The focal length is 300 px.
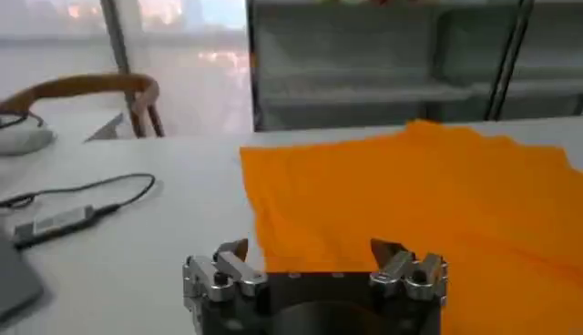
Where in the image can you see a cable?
(56, 226)

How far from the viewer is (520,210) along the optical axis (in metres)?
0.39

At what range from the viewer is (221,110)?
1.74 m

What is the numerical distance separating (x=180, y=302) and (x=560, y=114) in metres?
2.22

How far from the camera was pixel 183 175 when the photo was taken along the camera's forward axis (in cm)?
48.3

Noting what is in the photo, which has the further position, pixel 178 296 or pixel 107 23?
pixel 107 23

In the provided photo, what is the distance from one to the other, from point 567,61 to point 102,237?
7.324ft

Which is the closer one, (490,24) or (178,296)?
(178,296)

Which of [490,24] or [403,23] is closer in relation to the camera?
[490,24]

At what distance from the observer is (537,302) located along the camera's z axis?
0.26 m

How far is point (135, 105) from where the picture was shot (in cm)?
114.9

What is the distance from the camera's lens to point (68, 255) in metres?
0.32

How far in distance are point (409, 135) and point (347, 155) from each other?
0.17m

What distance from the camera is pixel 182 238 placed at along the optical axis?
0.34m

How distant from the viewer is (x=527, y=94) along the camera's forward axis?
128.2 centimetres

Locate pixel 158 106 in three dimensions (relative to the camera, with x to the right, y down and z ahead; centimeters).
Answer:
(-76.5, -36.9, 171.6)

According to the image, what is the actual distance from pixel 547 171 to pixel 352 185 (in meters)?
0.33

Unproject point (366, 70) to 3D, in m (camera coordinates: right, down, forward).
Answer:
(0.377, -0.512, 1.525)
